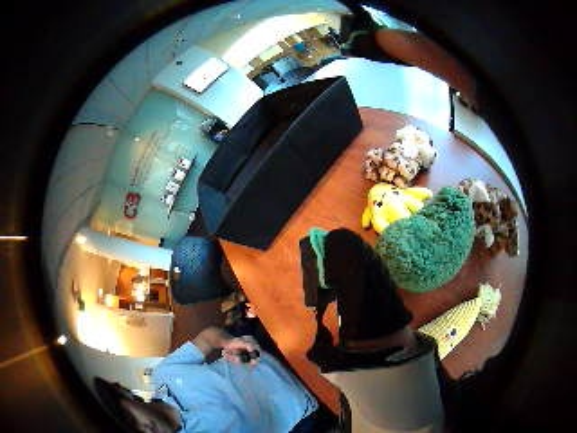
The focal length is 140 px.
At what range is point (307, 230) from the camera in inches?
10.23

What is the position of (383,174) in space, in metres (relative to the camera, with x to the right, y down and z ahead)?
(0.149, -0.114, 0.170)

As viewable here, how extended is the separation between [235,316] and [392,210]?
58.7cm

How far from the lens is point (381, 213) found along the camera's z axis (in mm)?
159

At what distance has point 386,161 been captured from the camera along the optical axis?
0.481 ft

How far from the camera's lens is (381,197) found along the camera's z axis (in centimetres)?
16.1

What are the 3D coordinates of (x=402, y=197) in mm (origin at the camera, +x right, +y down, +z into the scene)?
(157, -67, 144)

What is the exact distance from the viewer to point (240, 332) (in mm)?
480

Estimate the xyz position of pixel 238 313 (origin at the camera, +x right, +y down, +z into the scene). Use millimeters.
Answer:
(-197, 265, 498)

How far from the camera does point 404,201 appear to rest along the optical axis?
14.2 cm

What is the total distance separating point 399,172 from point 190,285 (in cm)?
81.8

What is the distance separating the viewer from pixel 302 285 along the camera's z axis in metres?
0.246

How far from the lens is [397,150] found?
0.435ft

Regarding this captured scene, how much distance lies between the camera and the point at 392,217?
0.489ft
